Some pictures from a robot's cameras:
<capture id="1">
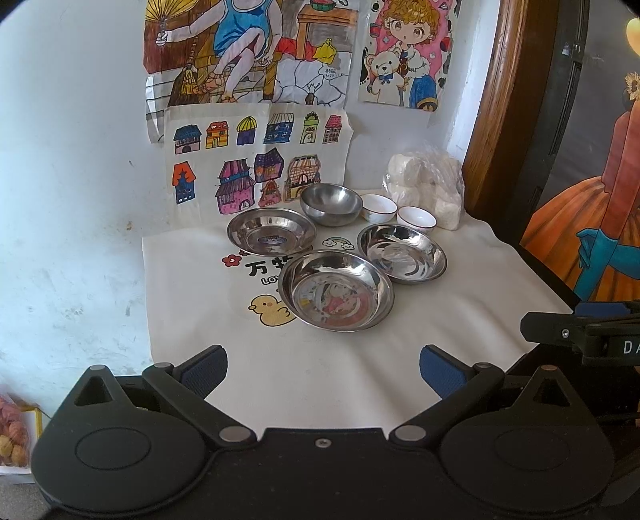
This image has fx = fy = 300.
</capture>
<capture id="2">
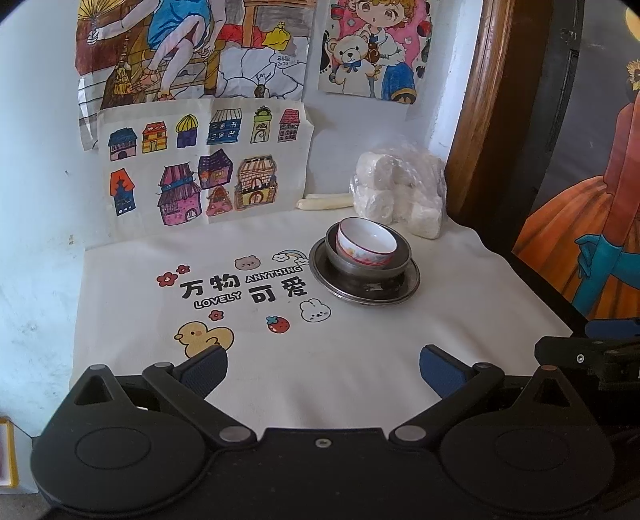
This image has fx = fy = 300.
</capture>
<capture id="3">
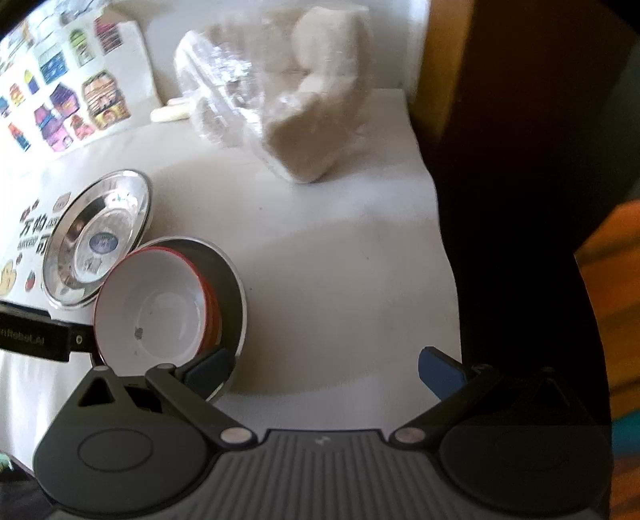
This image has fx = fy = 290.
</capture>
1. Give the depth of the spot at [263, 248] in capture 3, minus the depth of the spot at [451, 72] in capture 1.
-329 mm
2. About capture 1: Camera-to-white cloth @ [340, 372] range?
~348 mm
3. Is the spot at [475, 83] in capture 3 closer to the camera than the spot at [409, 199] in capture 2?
Yes
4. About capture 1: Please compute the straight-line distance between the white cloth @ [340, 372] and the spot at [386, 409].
~72 mm
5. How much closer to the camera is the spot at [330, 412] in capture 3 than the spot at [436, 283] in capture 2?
285 mm
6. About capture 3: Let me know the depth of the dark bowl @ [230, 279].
~168 mm
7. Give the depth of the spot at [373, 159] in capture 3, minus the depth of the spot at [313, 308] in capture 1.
-137 mm
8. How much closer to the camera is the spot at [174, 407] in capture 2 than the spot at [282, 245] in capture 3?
175 mm
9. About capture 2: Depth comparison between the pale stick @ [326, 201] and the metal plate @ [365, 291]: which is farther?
The pale stick
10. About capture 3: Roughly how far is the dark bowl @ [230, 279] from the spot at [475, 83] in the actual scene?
~268 mm
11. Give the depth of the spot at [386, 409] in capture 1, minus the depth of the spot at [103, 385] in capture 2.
243 mm
